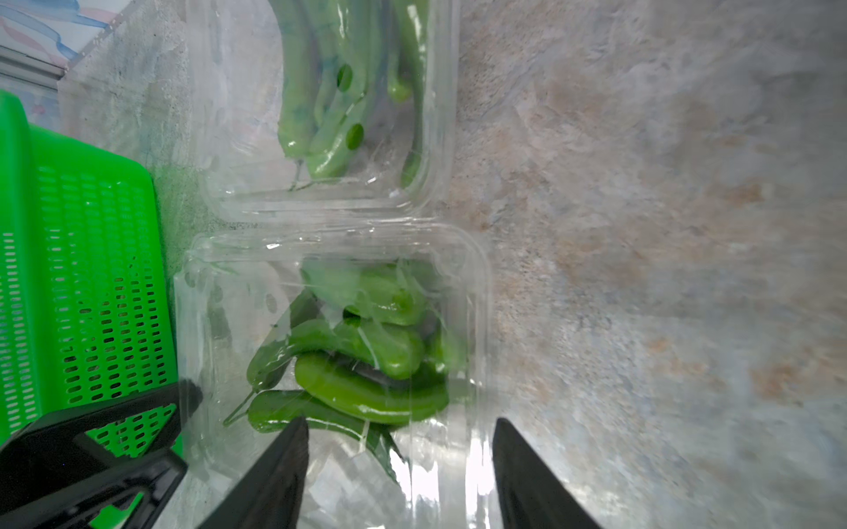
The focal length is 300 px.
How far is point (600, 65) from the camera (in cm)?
12.6
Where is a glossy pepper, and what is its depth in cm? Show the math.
Pixel: (351, 393)
Edges: (295, 374), (440, 410)
Apparent size = √((440 − 295)² + (410 − 374)²) = 149 px
Real size ≈ 7.8 cm
Distance = focal length × real size ÷ apparent size = 300 × 7.8 ÷ 149 = 15.7 cm
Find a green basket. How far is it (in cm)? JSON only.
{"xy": [86, 338], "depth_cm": 24.4}
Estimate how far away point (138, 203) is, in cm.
29.5
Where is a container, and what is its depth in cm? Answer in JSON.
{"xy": [354, 498], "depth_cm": 20.1}
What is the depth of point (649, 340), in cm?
12.3
